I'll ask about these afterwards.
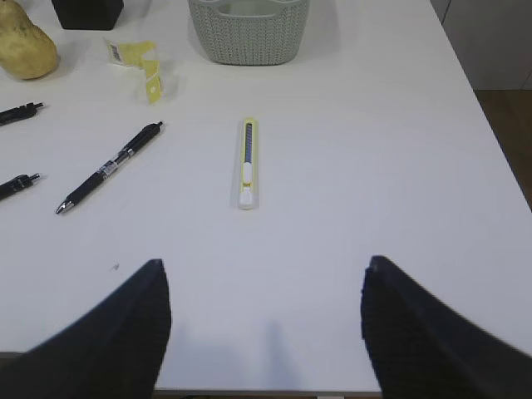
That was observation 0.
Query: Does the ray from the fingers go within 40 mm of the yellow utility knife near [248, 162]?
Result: no
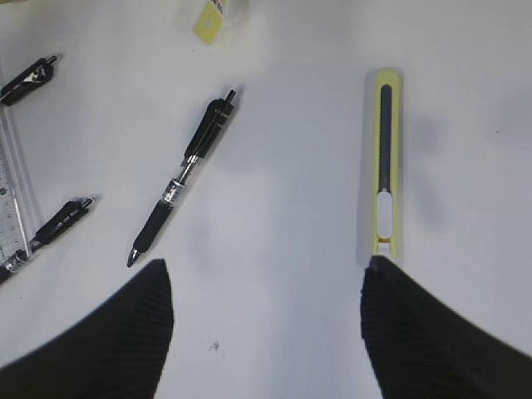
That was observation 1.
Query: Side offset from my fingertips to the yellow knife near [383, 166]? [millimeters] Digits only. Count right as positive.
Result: +76
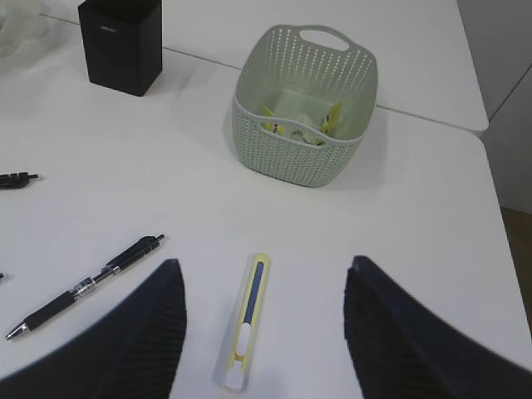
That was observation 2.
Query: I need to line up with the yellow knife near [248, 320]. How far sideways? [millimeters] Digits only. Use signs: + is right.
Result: -10
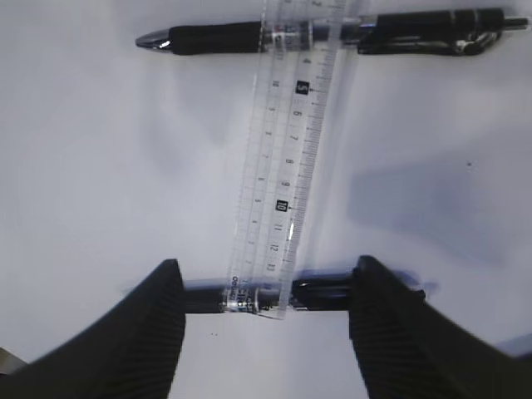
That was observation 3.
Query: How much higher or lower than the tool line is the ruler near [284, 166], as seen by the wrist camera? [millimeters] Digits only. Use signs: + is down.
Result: -6
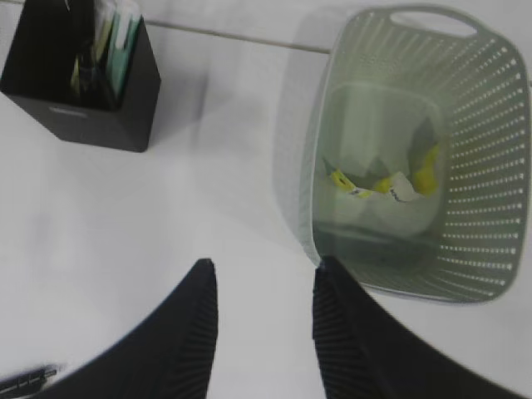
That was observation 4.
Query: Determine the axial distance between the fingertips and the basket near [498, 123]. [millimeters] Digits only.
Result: 211
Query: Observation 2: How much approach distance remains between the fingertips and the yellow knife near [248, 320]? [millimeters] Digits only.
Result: 174
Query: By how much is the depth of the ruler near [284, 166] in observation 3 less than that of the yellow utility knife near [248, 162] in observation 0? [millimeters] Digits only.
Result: 245
